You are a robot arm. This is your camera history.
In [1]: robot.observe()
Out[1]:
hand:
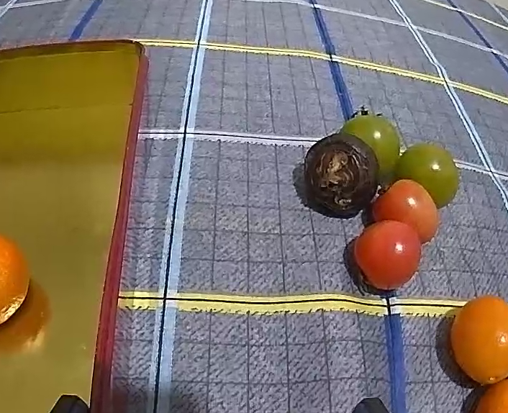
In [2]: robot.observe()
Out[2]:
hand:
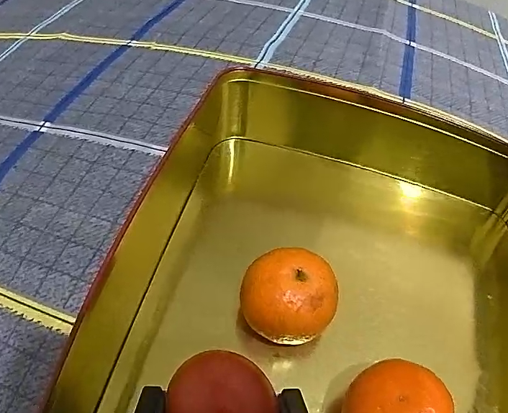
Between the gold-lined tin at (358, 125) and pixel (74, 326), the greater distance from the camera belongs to the gold-lined tin at (358, 125).
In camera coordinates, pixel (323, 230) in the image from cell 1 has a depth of 0.219 m.
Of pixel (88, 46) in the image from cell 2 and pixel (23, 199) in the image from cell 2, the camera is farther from pixel (88, 46) in the image from cell 2.
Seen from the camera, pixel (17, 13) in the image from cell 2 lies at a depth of 0.368 m.
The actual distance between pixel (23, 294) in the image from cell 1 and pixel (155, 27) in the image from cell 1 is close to 0.260 m.
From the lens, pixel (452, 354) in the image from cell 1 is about 0.178 m away.
